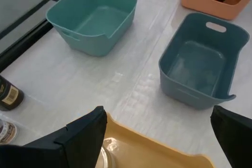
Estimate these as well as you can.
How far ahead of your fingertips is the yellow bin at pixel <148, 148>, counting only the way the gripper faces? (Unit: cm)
Approx. 12.0 centimeters.

